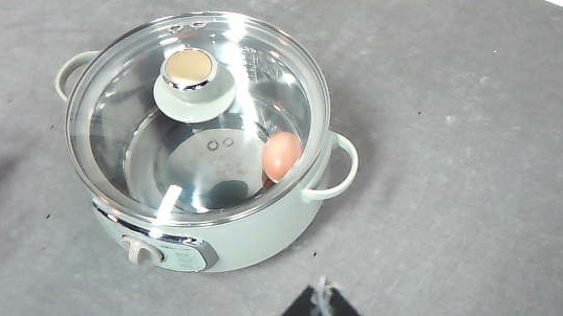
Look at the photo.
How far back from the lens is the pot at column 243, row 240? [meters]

0.422 m

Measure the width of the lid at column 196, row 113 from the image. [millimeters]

233 mm

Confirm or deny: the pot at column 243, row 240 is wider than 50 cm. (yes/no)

No

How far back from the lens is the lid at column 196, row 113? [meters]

0.392 m

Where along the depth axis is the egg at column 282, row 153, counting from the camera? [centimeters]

47.6 cm

